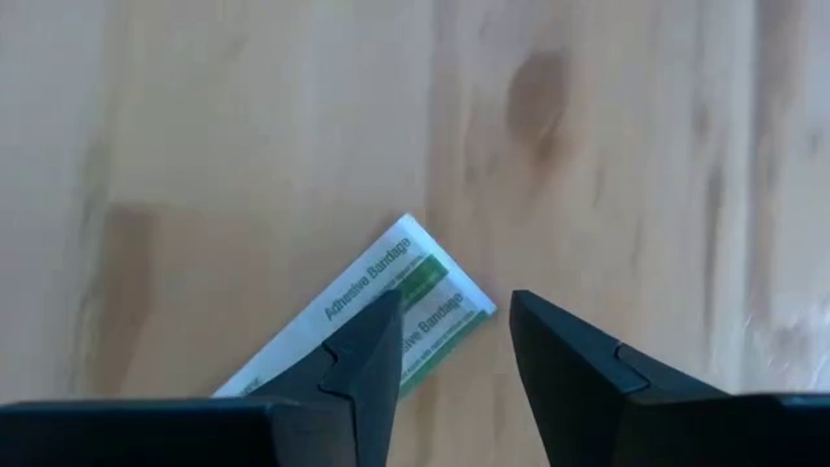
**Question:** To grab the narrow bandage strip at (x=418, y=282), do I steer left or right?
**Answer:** From what I can see, left.

